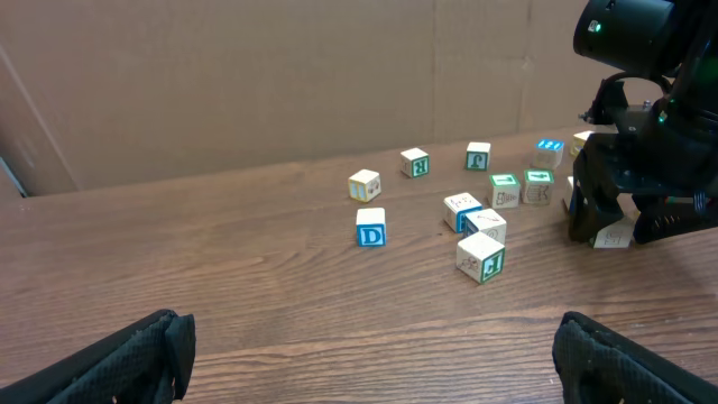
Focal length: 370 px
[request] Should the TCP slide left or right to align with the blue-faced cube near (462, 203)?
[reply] Pretty sure it's right.
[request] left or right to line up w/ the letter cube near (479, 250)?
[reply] Should be right.
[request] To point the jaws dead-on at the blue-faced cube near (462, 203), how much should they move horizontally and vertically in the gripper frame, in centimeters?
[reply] The alignment correction needed for the blue-faced cube near (462, 203) in the gripper frame is 11 centimeters right and 10 centimeters down.
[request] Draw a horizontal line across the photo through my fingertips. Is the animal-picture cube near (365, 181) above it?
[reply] Yes.
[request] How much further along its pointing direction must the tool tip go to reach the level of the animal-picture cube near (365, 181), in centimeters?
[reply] Close to 36 centimeters.
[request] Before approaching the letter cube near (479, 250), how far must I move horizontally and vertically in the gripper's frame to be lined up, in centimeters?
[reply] The alignment correction needed for the letter cube near (479, 250) in the gripper frame is 11 centimeters right and 11 centimeters down.
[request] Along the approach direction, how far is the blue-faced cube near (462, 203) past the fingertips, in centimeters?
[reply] The blue-faced cube near (462, 203) is 28 centimeters ahead.
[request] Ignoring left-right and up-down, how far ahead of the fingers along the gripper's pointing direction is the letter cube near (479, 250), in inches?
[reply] 8 inches in the pointing direction.
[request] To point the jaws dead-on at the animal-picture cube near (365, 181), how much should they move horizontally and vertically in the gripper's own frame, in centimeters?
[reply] Move 1 centimeter to the right and 11 centimeters down.
